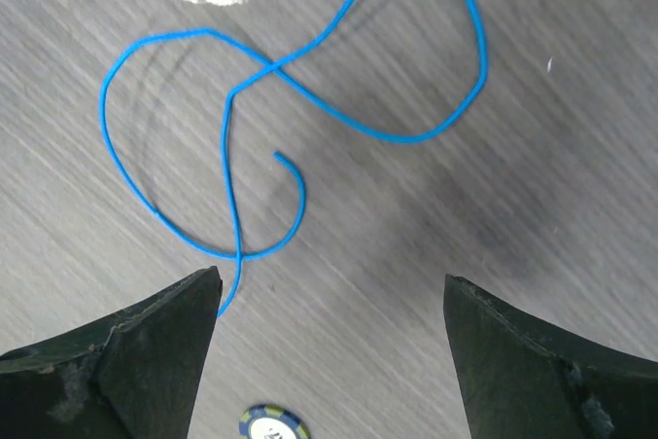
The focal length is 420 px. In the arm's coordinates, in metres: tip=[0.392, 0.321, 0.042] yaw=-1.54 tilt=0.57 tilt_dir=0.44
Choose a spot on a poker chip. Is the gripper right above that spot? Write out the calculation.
Poker chip: at (273, 430)
Going straight down, the gripper lands at: (344, 256)
Offset right in the image ≈ -0.037 m
Offset up in the image ≈ -0.106 m
Image right, in the arm's axes = (cos(yaw), sin(yaw)) = (cos(-1.54), sin(-1.54)) = (0.031, -1.000)
Image up, in the arm's axes = (-sin(yaw), cos(yaw)) = (1.000, 0.031)
Move = offset right · image right + offset up · image up = -0.037 · (0.031, -1.000) + (-0.106) · (1.000, 0.031) = (-0.107, 0.034) m
Target = tip + move = (0.392, 0.321) + (-0.107, 0.034) = (0.285, 0.355) m
Length of the move = √((-0.107)² + 0.034²) = 0.112 m
Lined up (within 0.02 m)? 0.112 ≥ 0.02, so no
